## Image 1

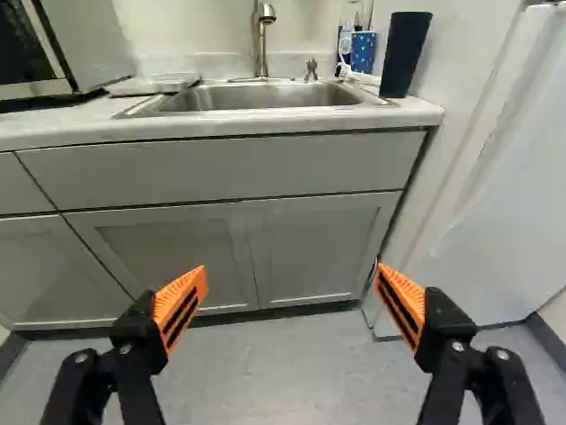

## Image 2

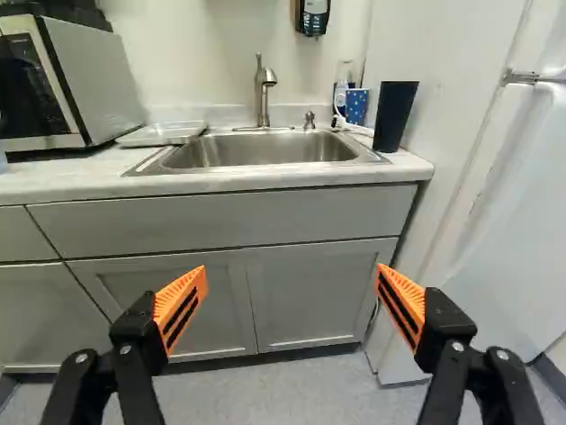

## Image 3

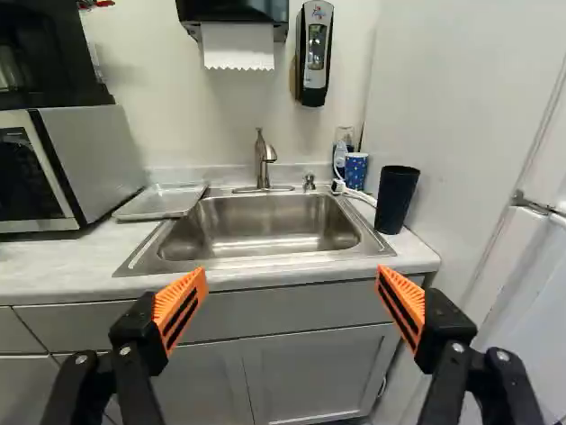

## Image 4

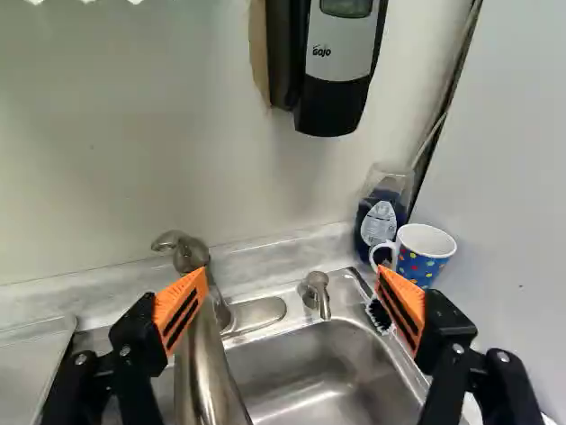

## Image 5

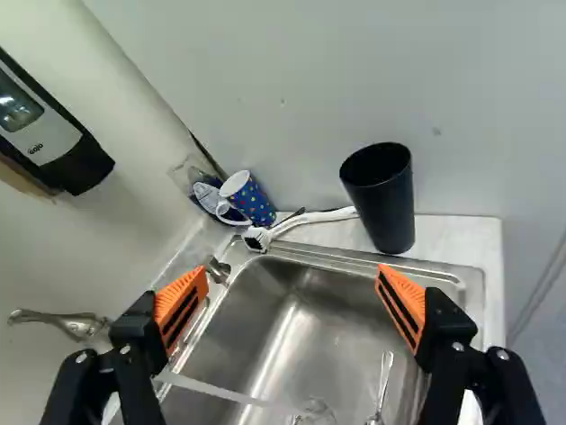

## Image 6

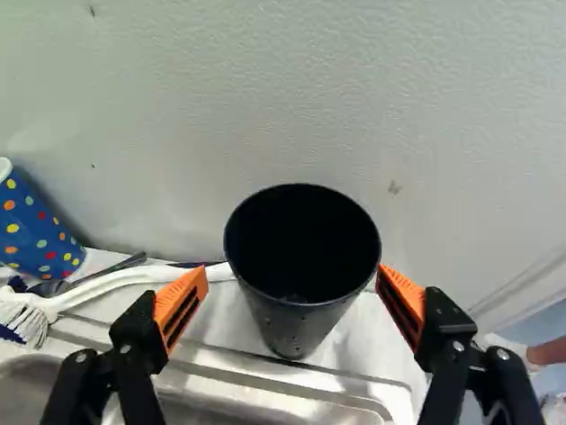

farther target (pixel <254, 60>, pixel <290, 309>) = pixel <254, 60>
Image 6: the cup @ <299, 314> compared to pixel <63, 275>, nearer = cup @ <299, 314>
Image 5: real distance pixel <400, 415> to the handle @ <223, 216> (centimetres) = 53.7
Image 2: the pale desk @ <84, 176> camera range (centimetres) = 49.6
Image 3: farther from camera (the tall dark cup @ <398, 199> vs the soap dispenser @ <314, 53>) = soap dispenser
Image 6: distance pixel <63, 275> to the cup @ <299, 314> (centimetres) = 34.7
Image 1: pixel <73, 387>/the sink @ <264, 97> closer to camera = pixel <73, 387>
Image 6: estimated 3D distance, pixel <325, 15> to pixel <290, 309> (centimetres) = 14.1
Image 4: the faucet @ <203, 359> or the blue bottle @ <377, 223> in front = faucet
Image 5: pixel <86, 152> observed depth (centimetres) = 35.7
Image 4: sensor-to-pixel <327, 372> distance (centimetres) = 43.8
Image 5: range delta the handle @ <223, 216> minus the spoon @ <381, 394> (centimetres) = 15.1
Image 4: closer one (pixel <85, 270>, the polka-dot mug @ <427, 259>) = polka-dot mug @ <427, 259>
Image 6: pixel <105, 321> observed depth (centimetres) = 24.8
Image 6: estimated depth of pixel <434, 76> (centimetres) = 11.3
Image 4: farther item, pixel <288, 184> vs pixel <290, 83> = pixel <288, 184>
